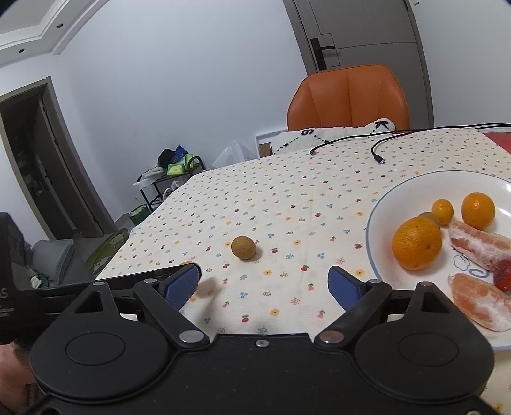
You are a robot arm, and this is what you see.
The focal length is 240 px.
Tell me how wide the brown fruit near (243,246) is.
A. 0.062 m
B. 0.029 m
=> B
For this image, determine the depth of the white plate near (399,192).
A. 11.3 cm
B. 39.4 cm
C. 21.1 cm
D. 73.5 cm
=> C
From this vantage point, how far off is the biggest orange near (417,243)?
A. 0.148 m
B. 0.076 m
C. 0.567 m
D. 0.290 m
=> A
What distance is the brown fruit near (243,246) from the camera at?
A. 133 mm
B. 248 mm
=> B
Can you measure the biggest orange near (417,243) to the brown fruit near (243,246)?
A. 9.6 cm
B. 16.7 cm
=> B
